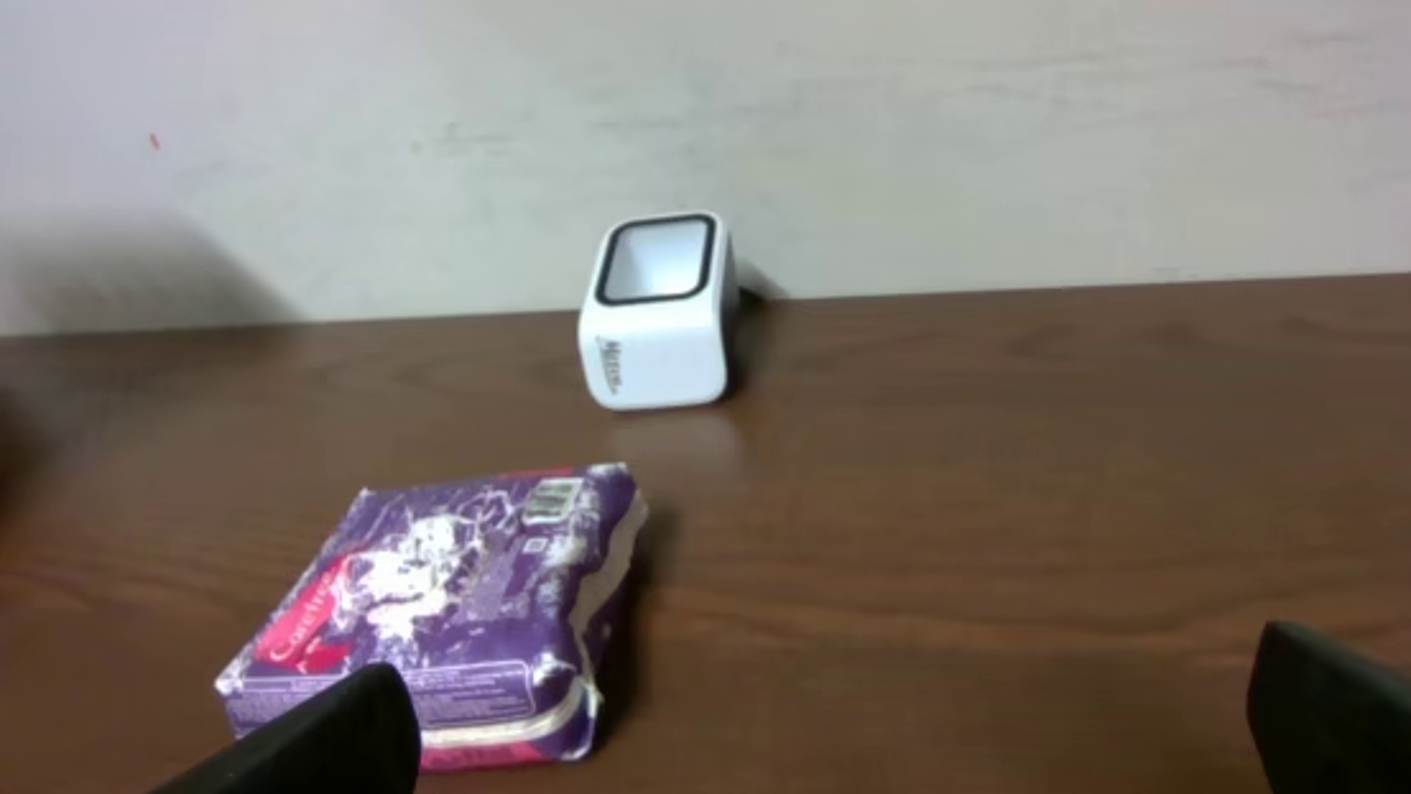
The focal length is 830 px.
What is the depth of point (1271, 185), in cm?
53.0
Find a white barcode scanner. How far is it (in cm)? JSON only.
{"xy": [659, 310], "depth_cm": 48.9}
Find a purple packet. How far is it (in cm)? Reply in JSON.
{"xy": [440, 608], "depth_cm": 28.8}
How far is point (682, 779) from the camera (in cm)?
28.7
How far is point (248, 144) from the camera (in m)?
0.658
